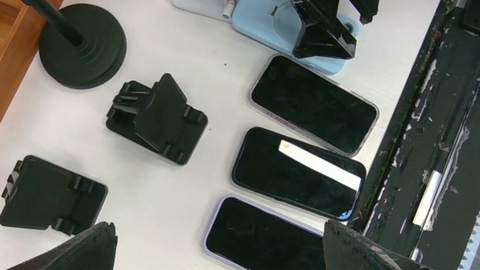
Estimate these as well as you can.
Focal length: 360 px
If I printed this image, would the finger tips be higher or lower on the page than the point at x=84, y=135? Lower.
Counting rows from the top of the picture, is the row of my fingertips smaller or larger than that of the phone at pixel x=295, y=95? Larger.
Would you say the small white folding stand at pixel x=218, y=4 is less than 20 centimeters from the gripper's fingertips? No.
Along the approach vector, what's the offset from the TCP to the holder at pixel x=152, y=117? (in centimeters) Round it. About 20 centimeters.
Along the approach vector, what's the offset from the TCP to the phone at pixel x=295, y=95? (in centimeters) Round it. About 28 centimeters.
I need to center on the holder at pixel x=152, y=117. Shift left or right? Left.
